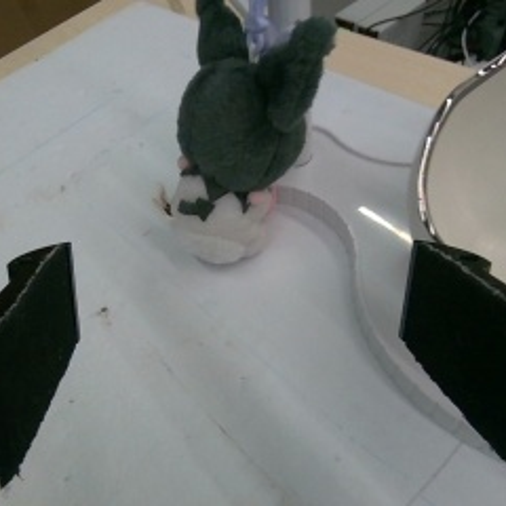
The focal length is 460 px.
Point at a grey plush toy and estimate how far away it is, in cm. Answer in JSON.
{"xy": [249, 98], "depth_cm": 19.5}
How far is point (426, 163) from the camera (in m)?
0.176
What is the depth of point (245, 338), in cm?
22.8
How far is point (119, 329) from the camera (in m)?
0.246
